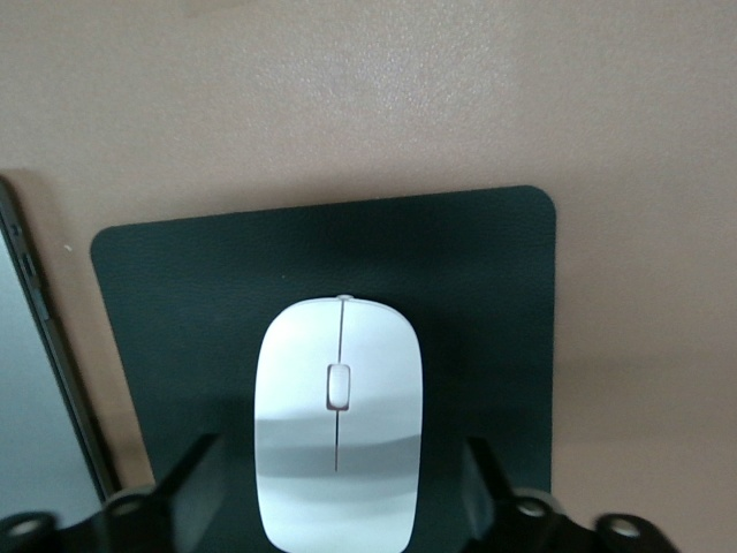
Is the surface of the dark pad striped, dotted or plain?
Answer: Plain
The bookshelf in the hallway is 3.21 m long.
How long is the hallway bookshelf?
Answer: 3.21 m
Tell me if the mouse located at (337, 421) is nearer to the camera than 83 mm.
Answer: No.
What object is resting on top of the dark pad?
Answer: Mouse
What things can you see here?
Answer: Mouse, dark pad, grey device, gripper fingers
